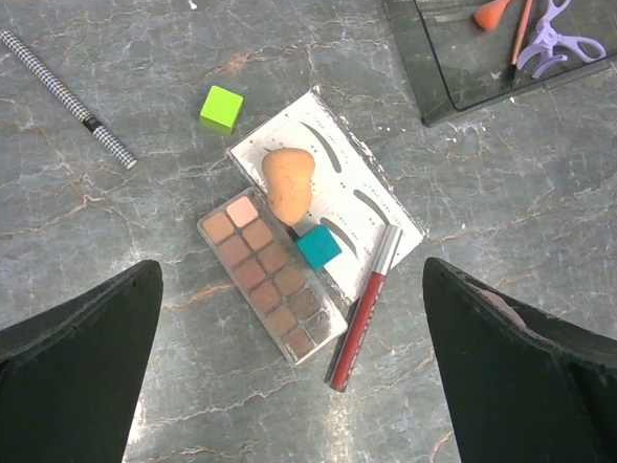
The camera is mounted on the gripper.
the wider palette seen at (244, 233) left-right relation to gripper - Left
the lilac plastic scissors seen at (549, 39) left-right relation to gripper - Right
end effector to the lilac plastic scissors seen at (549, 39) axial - 28.3 cm
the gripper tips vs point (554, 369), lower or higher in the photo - Higher
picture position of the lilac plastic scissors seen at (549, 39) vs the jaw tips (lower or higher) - Higher
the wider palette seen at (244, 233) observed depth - 33.8 cm
